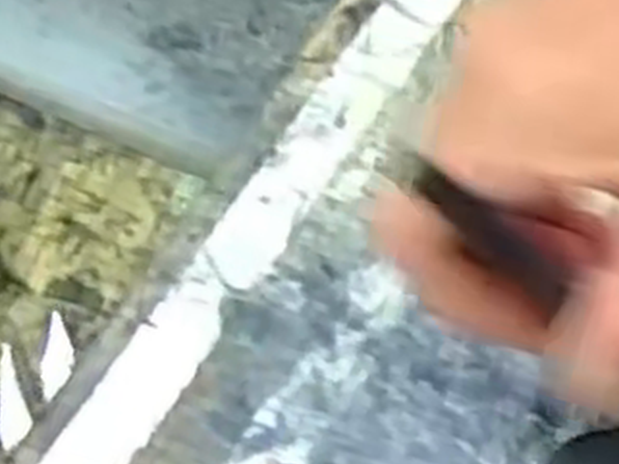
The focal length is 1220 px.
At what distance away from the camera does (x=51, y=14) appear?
1.282ft

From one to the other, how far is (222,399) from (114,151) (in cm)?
11.0

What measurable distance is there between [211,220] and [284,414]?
0.201 feet

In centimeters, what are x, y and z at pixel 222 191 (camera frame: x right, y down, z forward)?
(-2.5, -1.2, 35.5)

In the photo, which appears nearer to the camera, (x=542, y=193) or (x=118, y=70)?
(x=542, y=193)

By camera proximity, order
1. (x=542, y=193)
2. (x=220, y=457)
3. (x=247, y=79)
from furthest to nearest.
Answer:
1. (x=247, y=79)
2. (x=220, y=457)
3. (x=542, y=193)

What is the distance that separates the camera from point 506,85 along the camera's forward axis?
237 mm

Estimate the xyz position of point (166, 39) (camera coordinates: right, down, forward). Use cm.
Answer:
(-4.5, -6.1, 38.4)

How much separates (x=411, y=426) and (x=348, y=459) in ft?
0.062

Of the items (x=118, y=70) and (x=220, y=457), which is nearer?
(x=220, y=457)

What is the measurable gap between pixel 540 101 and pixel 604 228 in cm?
2.7

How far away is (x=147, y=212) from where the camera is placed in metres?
0.395

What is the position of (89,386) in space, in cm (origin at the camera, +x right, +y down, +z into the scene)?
(-6.0, 4.2, 33.5)

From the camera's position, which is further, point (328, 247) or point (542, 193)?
point (328, 247)

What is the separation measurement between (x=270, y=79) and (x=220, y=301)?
7.6cm

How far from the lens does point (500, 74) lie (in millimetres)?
239

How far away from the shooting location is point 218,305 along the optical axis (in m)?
0.341

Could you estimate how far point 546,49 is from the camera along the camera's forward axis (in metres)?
0.238

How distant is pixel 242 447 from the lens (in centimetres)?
32.7

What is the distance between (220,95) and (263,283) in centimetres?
6.7

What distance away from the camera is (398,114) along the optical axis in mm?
359

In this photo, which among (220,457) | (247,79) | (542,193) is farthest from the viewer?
(247,79)

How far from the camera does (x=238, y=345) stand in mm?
337
